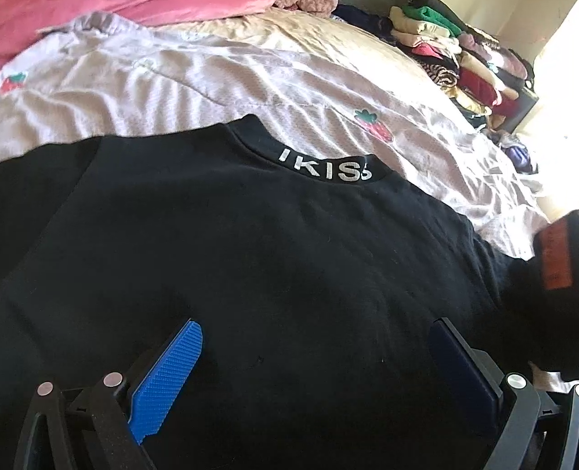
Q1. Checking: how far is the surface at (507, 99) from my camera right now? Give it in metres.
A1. 1.200 metres

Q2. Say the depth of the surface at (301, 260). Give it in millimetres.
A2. 177 millimetres

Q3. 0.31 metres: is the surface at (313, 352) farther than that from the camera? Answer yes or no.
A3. no

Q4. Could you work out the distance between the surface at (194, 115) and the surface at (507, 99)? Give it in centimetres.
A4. 188.4 centimetres

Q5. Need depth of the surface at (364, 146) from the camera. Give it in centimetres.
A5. 30.1 centimetres

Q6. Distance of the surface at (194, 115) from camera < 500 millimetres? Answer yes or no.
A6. yes

